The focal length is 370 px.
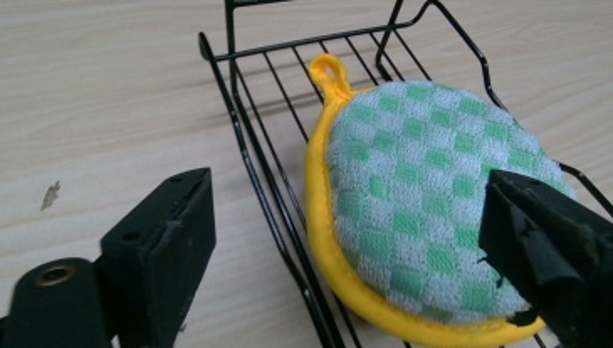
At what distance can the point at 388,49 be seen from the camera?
27.4 cm

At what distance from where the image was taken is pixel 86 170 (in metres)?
0.20

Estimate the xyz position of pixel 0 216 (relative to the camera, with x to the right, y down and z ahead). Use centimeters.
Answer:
(-14.9, 2.0, 18.0)

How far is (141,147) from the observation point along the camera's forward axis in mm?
208

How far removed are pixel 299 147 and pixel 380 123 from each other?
0.07 m

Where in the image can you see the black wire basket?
(271, 189)

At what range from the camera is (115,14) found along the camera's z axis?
254mm

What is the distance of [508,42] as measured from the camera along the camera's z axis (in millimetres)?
296

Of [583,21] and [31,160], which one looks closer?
[31,160]

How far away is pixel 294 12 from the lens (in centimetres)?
27.9

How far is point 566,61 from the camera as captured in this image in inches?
11.60

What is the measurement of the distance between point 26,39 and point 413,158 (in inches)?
9.86

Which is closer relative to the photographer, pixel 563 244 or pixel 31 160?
pixel 563 244

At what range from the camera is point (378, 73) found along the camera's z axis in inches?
10.24

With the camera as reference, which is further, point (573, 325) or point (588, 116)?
point (588, 116)

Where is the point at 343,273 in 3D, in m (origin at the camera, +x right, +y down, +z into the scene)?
(0.014, 0.038, 0.138)

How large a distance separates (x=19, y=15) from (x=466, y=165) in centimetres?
28.8

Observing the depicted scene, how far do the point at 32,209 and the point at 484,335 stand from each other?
0.21 metres

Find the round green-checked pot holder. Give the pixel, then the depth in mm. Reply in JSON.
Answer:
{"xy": [413, 214], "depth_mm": 136}
